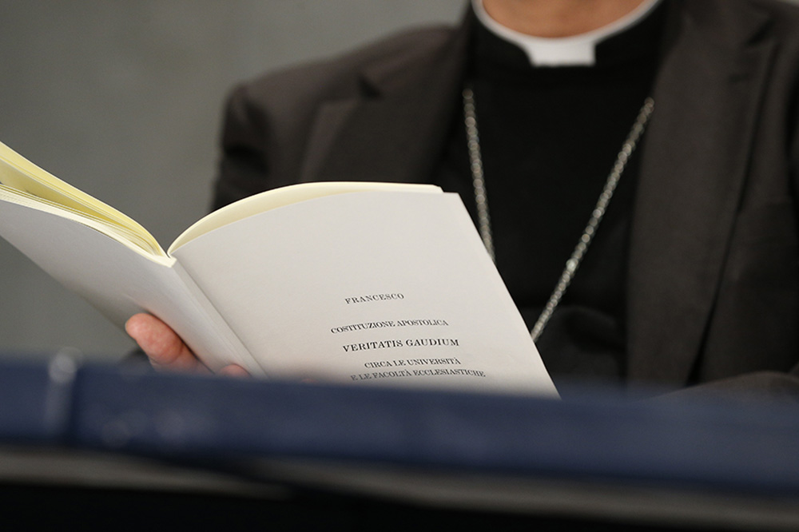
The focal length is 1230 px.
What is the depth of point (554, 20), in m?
0.914
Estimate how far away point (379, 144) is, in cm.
88.0
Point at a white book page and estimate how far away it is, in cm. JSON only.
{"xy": [367, 294], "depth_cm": 50.6}
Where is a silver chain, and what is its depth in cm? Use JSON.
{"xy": [593, 219], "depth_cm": 82.8}
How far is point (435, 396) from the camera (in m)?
0.368
